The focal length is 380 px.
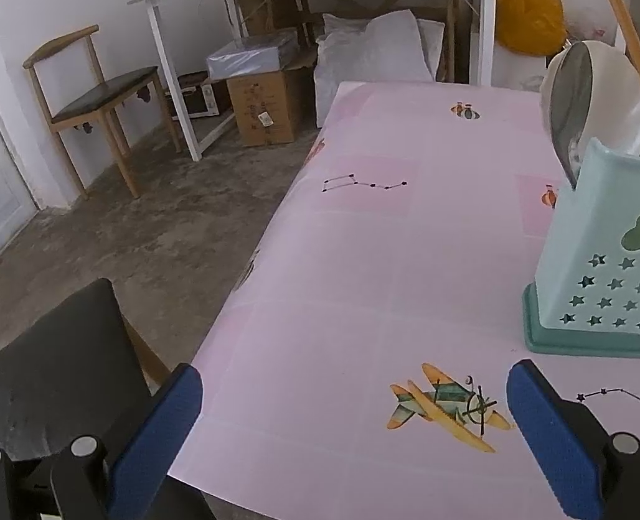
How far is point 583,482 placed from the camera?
0.183 ft

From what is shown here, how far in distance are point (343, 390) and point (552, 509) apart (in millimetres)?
142

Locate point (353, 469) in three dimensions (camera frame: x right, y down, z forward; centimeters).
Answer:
(1.6, 11.3, 18.2)

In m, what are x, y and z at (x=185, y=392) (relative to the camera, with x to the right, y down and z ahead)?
(-0.038, 0.036, 0.097)

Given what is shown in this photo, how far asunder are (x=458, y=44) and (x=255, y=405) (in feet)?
5.739

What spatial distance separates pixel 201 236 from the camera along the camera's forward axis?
1118 mm

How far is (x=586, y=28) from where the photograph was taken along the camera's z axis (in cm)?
138.1

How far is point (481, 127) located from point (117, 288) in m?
1.021

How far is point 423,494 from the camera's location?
0.166m

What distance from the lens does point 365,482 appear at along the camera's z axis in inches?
6.94

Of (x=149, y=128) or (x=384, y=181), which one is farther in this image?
(x=149, y=128)

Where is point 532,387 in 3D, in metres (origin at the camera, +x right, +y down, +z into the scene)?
(0.056, 0.035, 0.087)

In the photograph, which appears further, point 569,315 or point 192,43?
point 192,43

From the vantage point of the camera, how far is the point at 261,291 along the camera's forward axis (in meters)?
0.288

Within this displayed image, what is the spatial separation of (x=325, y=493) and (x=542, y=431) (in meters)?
0.136

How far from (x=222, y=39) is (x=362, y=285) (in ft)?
7.326

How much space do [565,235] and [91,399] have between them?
0.387 m

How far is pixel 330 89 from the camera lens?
1359 mm

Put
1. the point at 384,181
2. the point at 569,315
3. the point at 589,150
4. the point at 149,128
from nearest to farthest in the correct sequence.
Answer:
the point at 589,150 → the point at 569,315 → the point at 384,181 → the point at 149,128

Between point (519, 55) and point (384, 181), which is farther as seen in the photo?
point (519, 55)

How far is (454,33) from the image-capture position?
1375 mm

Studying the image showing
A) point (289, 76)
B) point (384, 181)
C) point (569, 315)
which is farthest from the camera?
point (289, 76)

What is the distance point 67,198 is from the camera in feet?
4.643
